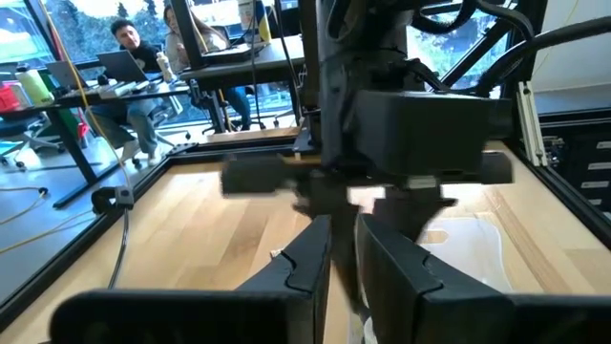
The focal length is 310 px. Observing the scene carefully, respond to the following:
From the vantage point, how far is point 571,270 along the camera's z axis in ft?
1.10

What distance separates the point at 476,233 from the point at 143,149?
9.263ft

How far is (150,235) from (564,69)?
3428 millimetres

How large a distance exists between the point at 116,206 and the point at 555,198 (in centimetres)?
69.3

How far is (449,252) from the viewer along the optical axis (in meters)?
0.38

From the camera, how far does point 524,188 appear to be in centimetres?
46.9

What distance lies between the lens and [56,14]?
9.707ft

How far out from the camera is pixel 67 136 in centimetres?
269.7

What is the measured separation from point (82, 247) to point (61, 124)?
9.351 ft

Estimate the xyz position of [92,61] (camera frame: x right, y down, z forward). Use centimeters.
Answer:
(-217.8, -114.4, 308.5)

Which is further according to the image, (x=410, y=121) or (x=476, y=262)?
(x=476, y=262)

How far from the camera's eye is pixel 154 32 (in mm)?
2814

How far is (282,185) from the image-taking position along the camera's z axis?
16.8 centimetres

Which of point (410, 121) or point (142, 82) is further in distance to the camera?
point (142, 82)

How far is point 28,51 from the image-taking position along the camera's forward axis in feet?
10.44

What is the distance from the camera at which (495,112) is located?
0.14 m

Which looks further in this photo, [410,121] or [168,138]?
[168,138]

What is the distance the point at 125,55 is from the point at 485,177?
7.942 ft

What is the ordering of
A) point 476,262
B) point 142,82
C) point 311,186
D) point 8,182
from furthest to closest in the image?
1. point 8,182
2. point 142,82
3. point 476,262
4. point 311,186

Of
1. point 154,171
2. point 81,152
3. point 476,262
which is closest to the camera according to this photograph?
point 476,262

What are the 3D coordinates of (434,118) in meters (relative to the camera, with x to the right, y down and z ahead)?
(0.054, -0.024, 0.131)

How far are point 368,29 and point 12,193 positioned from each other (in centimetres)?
390.5

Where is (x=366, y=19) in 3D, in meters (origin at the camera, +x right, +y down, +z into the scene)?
(0.030, -0.081, 0.160)
